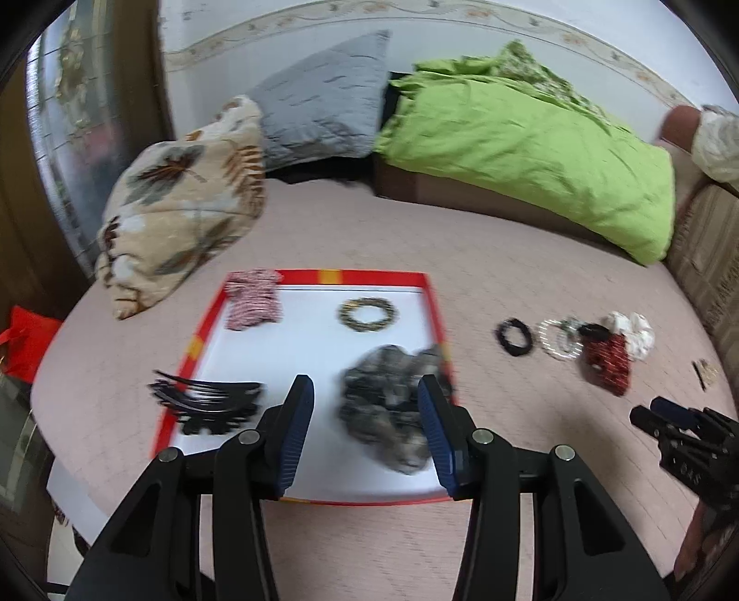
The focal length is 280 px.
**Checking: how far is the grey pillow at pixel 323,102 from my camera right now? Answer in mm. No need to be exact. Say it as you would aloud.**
Four hundred eighty-eight millimetres.

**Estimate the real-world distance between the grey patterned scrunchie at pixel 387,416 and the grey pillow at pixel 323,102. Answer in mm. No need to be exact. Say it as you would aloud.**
Six hundred nine millimetres.

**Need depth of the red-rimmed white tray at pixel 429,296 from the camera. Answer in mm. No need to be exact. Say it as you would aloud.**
Three hundred thirty-eight millimetres.

